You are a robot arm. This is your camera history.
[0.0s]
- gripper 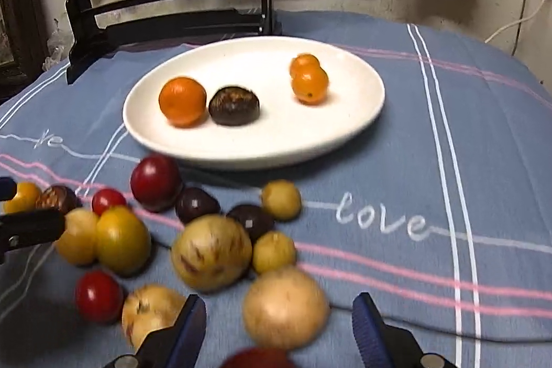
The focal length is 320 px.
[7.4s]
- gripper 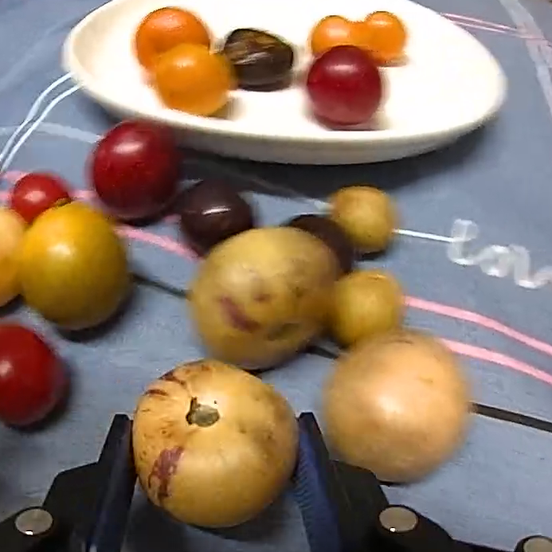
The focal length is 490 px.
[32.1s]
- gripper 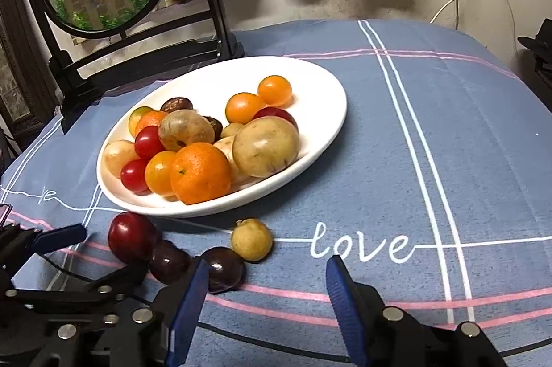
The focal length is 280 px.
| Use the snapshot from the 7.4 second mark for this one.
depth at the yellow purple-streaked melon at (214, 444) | 10 centimeters. |
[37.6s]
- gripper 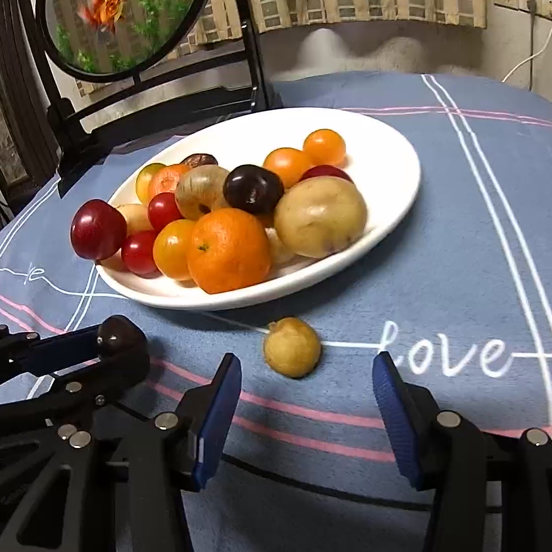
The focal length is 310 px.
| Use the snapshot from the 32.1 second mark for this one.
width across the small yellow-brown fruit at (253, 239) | 3 centimeters. |
